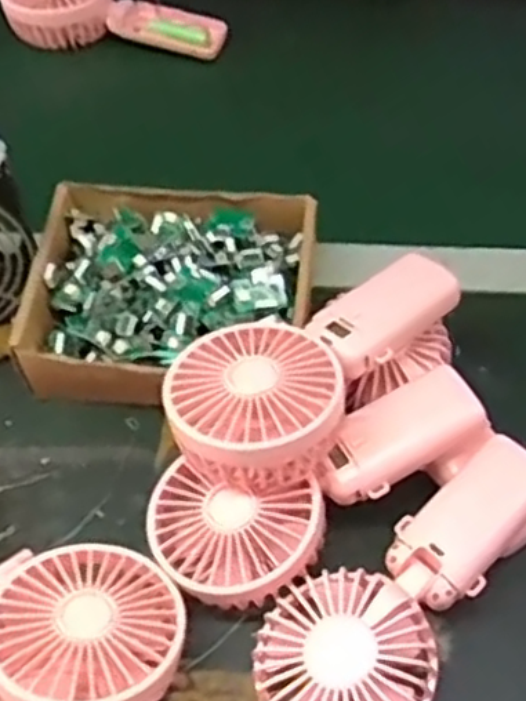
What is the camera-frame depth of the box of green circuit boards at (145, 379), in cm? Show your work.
Opposite edges: (22, 294), (312, 294)
Physical span parallel to the image plane ≈ 18.3 cm
Span in pixels = 312 − 22 = 290 px
Focal length ≈ 860 px
Depth = focal length × physical span / span in pixels = 860 × 18.3 / 290 = 54.3 cm
